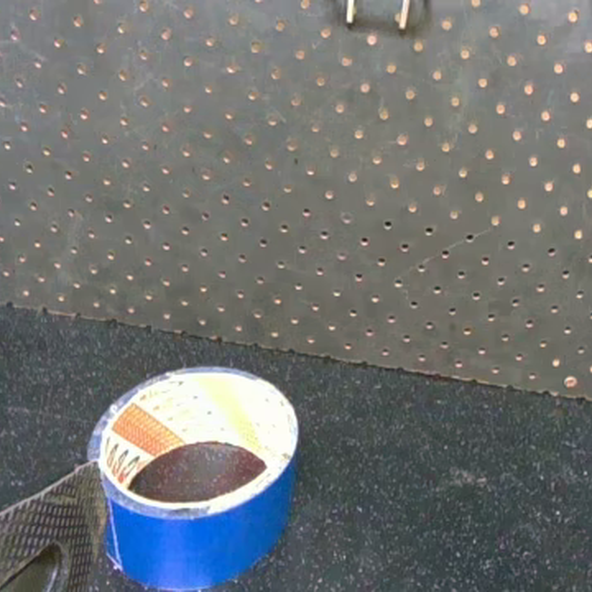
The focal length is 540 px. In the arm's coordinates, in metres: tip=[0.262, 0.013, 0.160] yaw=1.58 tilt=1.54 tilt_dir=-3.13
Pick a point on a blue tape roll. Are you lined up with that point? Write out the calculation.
Blue tape roll: pixel (217, 525)
Spot straight below the gripper: below the picture
Gap right in the picture ~ -0.040 m
Gap up in the picture ~ 0.067 m
Picture right, in the arm's axes = (cos(yaw), sin(yaw)) = (cos(1.58), sin(1.58)) = (-0.009, 1.000)
Picture up, in the arm's axes = (-sin(yaw), cos(yaw)) = (-1.000, -0.009)
Move = gap right * picture right + gap up * picture up = -0.040 * (-0.009, 1.000) + 0.067 * (-1.000, -0.009) = (-0.067, -0.041) m
Goal = tip + move = (0.262, 0.013) + (-0.067, -0.041) = (0.195, -0.028) m
Distance to move = sqrt((-0.067)**2 + (-0.041)**2) = 0.079 m
Lined up (within 0.02 m)? 0.079 >= 0.02, so no
